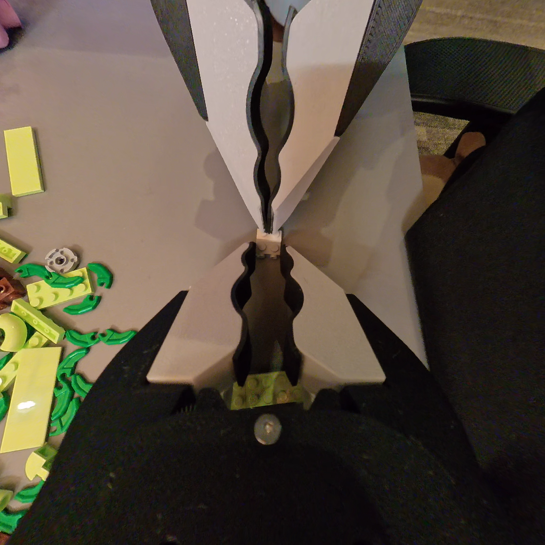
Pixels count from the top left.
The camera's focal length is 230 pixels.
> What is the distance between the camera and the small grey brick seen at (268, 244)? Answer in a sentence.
Its depth is about 5.9 inches.
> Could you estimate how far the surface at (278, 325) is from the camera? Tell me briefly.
Around 5.7 inches.
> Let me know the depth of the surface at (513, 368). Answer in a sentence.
The depth is 4.7 inches.
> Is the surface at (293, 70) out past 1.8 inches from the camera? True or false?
True
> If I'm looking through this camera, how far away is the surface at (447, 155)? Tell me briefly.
Roughly 12.1 inches from the viewpoint.
